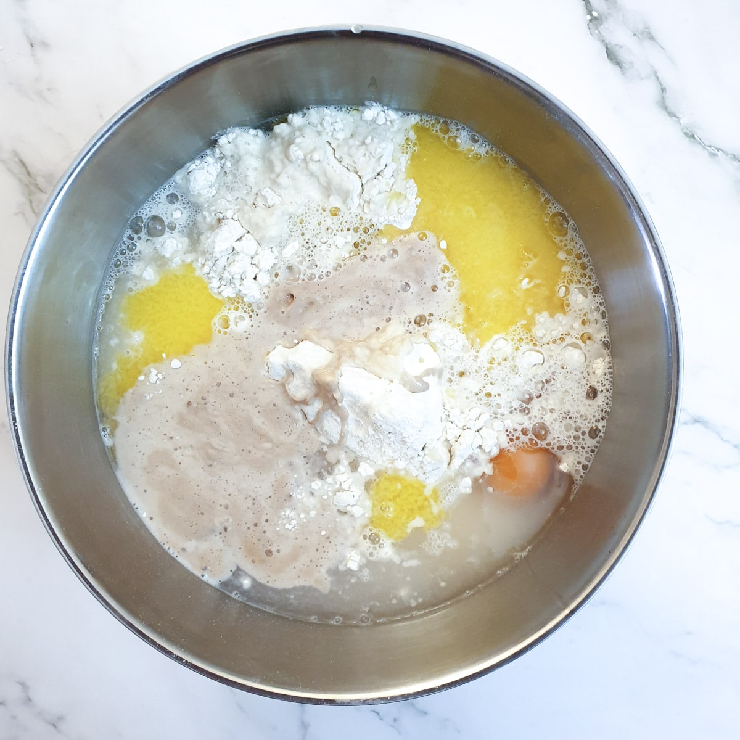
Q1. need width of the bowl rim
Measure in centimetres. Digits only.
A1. 23.2

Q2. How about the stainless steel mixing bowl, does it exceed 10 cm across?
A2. Yes

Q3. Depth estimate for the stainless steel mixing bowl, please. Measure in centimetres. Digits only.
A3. 34.2

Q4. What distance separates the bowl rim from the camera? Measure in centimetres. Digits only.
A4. 30.8

